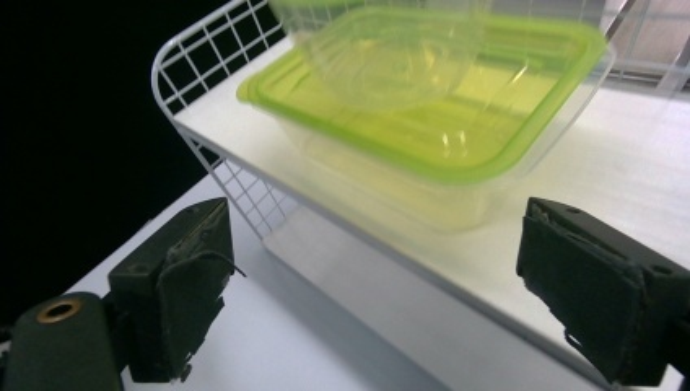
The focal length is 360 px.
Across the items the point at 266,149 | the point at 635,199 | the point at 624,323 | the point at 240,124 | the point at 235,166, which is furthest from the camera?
the point at 235,166

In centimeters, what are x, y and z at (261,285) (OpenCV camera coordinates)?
(-9.7, 10.6, 41.2)

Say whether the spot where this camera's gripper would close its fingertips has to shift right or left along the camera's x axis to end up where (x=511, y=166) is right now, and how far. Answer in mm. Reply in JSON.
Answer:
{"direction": "right", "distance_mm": 46}

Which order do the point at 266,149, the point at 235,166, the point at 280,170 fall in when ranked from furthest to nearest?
the point at 235,166 > the point at 266,149 > the point at 280,170

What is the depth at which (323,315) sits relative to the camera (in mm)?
368

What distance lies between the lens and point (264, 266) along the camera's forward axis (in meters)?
0.43

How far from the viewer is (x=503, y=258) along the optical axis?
145mm

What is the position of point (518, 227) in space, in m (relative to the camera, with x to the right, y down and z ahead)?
(0.075, 0.014, 0.153)

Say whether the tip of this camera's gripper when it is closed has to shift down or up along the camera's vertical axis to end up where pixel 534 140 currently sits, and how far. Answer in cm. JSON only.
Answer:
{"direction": "up", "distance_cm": 2.5}

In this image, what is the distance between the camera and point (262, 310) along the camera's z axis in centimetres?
39.1

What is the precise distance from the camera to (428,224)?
0.17 m

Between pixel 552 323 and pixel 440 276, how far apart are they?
0.04m

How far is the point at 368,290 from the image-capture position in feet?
1.17

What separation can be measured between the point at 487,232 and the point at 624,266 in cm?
9.2

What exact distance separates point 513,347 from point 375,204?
0.20m

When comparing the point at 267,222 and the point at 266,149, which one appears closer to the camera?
the point at 266,149

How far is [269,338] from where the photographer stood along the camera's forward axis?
369mm

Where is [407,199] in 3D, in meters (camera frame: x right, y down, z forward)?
(0.032, 0.002, 0.178)

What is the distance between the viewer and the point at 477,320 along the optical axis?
30.9cm

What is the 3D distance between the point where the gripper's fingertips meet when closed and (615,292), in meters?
0.06

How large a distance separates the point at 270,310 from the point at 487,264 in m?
0.30

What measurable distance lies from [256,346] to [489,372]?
22.5 centimetres

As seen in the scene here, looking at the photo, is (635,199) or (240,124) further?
(240,124)

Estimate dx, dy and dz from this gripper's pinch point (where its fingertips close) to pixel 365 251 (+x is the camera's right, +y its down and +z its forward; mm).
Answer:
(14, 55, 275)

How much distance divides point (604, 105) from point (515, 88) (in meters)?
0.06

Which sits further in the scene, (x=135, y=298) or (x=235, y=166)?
(x=235, y=166)

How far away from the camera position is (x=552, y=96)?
0.431 feet
